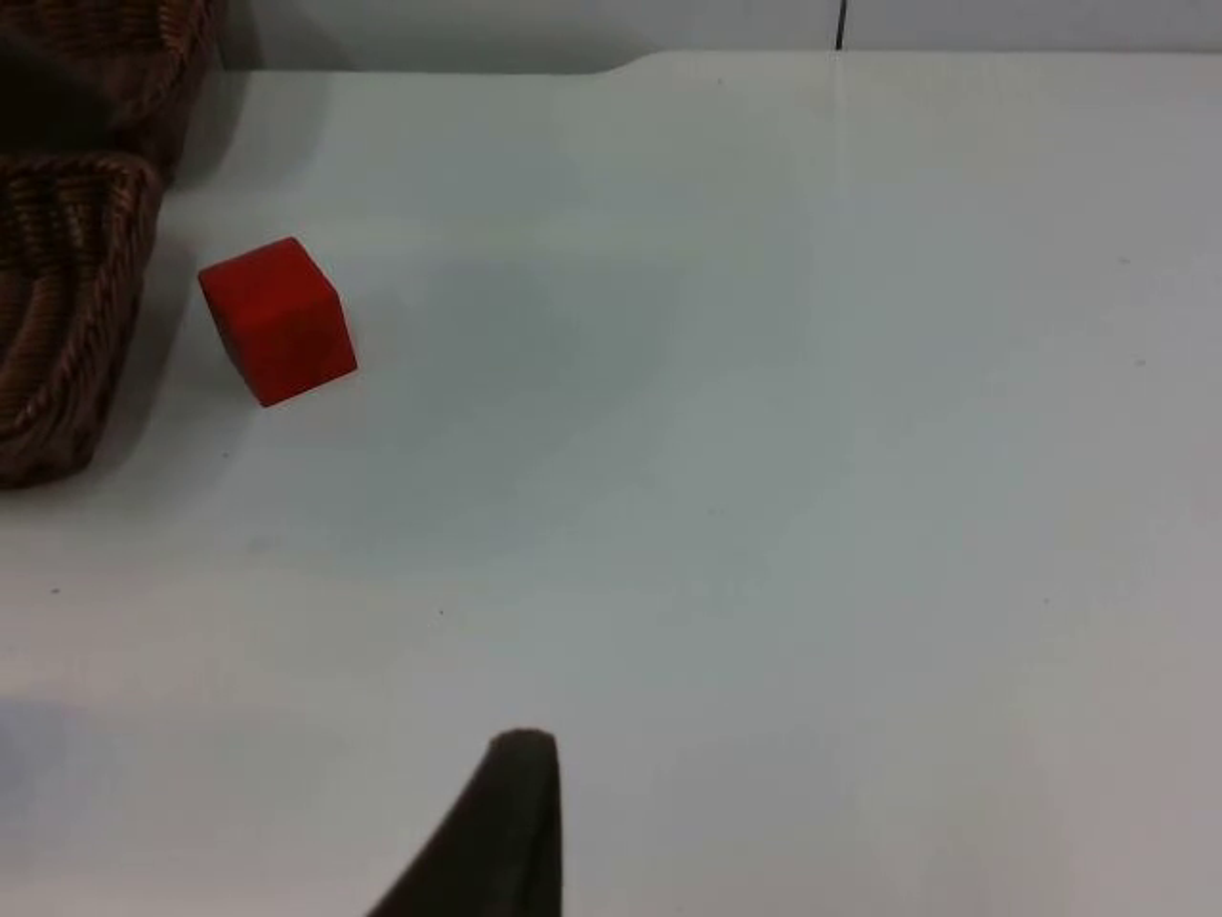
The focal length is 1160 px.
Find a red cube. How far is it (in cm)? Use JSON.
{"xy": [279, 321], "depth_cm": 51.5}
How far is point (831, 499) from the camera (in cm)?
50.2
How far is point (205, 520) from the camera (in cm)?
50.6
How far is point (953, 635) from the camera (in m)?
0.46
